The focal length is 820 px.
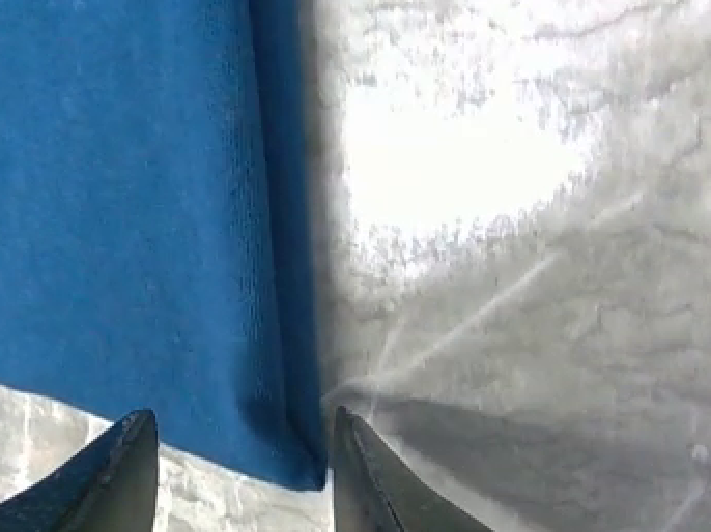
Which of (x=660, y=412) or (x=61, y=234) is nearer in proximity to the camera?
(x=660, y=412)

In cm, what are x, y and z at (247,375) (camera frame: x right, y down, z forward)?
(-2.1, 2.1, 15.4)

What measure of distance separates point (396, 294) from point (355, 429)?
25 millimetres

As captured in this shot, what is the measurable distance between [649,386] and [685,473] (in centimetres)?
1.4

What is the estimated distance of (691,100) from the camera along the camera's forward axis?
0.11 m

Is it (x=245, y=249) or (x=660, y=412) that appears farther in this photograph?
(x=245, y=249)

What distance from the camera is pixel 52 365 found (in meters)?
0.19

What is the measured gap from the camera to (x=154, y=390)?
0.17m

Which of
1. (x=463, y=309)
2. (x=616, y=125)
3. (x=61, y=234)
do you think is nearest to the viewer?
(x=616, y=125)

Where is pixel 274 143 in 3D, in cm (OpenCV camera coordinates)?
(-1.4, -2.1, 14.4)

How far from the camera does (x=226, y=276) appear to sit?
0.15m

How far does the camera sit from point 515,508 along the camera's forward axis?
0.14 meters

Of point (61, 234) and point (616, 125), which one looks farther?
point (61, 234)

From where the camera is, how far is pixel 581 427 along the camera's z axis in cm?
13.1

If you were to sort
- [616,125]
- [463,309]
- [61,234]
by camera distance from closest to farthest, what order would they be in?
1. [616,125]
2. [463,309]
3. [61,234]

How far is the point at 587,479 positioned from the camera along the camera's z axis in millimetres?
133

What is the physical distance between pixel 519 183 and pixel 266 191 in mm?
43

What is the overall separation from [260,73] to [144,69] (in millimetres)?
22

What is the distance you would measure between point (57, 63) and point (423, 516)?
11.6cm

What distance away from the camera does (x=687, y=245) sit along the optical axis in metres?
0.11

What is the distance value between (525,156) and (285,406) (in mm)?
68

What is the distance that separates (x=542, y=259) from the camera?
12.7cm

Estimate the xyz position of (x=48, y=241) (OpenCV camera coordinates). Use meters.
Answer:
(-0.069, -0.006, 0.178)
